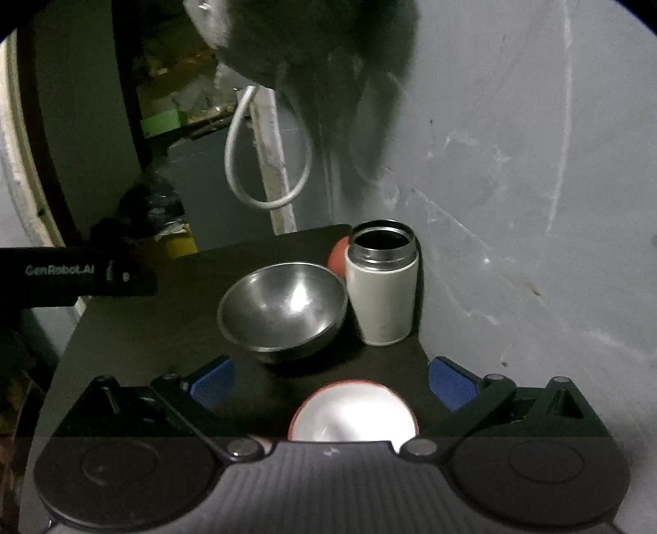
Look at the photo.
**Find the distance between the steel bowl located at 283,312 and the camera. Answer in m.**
0.319 meters

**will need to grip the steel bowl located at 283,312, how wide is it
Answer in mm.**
124 millimeters

